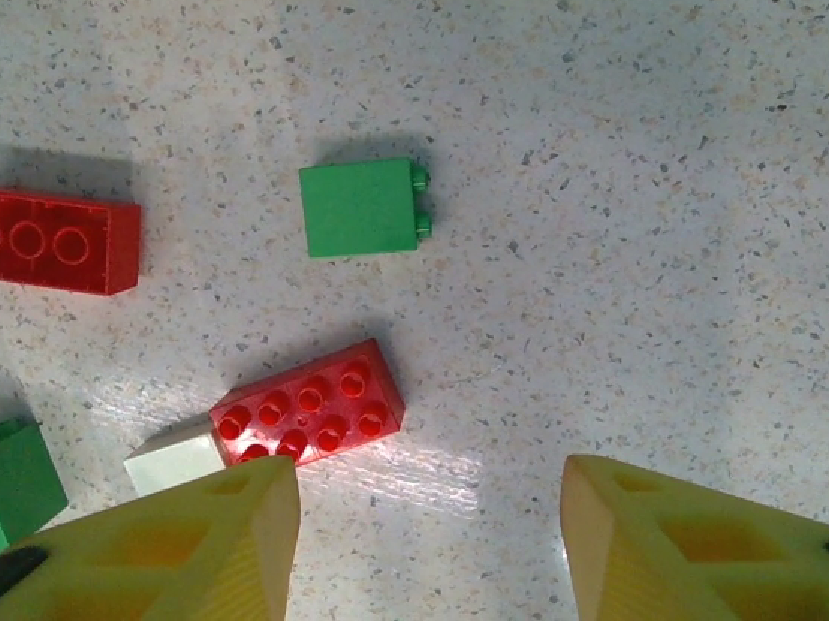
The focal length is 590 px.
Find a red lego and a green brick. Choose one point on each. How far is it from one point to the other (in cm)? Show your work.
Red lego: pixel (9, 235), depth: about 20.4 cm
Green brick: pixel (362, 210), depth: about 20.0 cm
Offset across the image: about 12.5 cm
Depth offset = 20.4 - 20.0 = 0.4 cm
Total distance = sqrt(offset across the image^2 + depth offset^2) = sqrt(12.5^2 + 0.4^2) = 12.5 cm
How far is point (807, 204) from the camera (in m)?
0.203
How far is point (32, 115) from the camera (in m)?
0.219
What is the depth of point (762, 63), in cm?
19.7
